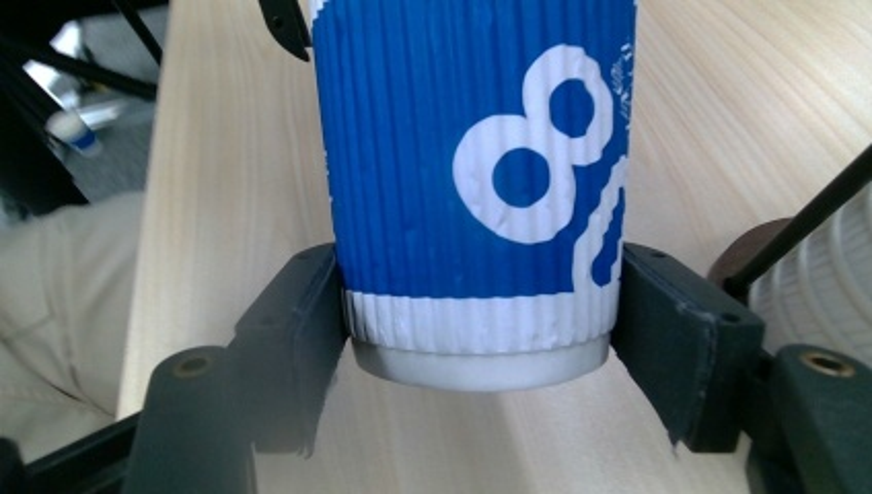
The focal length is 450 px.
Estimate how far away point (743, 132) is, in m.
0.23
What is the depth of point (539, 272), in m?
0.07
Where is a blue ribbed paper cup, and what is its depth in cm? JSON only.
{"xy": [474, 87], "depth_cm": 6.4}
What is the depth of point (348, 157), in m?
0.07
